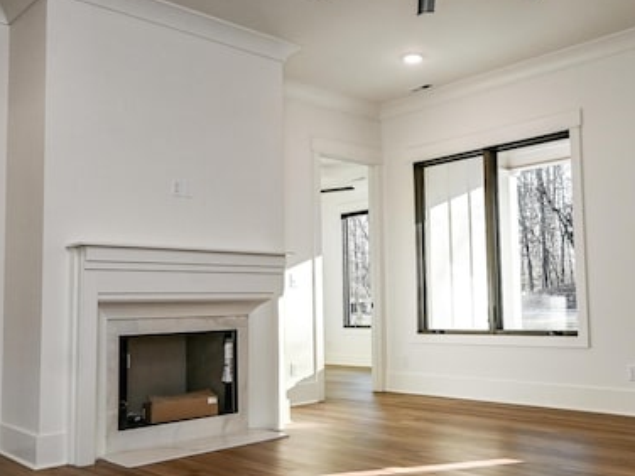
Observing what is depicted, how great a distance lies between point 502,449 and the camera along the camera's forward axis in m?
3.66

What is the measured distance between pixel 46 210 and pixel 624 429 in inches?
145

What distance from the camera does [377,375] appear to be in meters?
6.39

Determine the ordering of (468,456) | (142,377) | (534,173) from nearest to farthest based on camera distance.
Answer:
(468,456), (142,377), (534,173)

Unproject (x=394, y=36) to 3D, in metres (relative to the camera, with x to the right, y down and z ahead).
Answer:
(0.56, -1.44, 4.92)

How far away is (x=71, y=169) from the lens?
391 cm

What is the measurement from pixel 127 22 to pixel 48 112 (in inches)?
31.1

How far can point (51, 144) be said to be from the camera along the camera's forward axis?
12.7 ft

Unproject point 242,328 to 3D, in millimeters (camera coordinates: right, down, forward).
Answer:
(-490, 597, 4485)

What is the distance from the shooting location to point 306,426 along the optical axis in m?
4.61

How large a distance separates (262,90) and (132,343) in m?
1.95

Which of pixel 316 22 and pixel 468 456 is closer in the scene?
pixel 468 456

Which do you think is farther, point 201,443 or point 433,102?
point 433,102

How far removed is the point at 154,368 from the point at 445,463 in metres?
1.96

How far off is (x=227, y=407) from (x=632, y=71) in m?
3.70

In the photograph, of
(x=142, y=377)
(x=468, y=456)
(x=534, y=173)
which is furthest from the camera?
(x=534, y=173)

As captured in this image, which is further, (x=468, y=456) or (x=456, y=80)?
(x=456, y=80)

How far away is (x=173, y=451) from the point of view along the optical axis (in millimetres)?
3856

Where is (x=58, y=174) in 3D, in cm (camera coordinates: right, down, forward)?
(-141, -34, 386)

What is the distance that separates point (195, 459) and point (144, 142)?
190 centimetres

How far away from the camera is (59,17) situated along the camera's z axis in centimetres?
398

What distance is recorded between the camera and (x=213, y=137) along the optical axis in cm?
456

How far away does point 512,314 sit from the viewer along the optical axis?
18.3 feet
